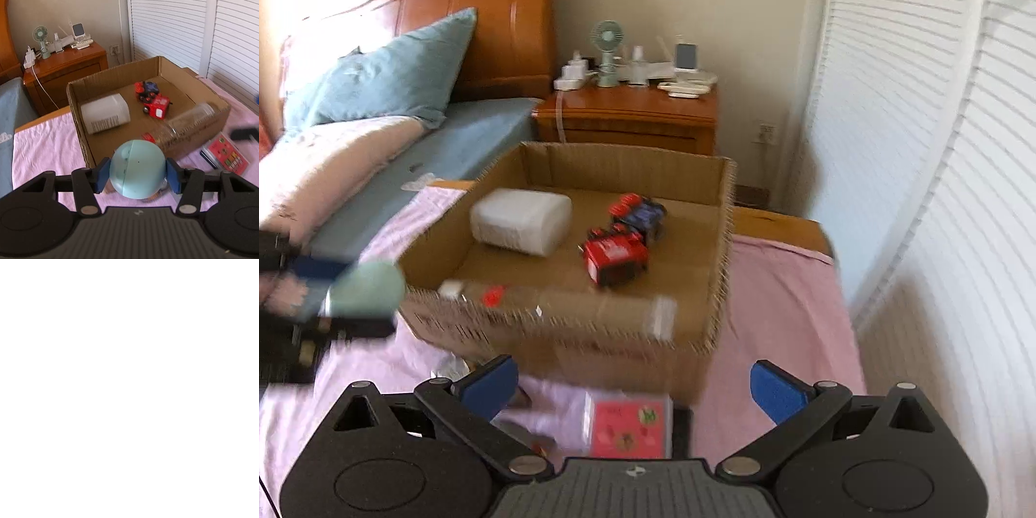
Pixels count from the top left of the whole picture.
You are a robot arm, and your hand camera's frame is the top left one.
How much jaw opening does the white container at x=105, y=114 require, in cm? Leave out the unit.
8.2
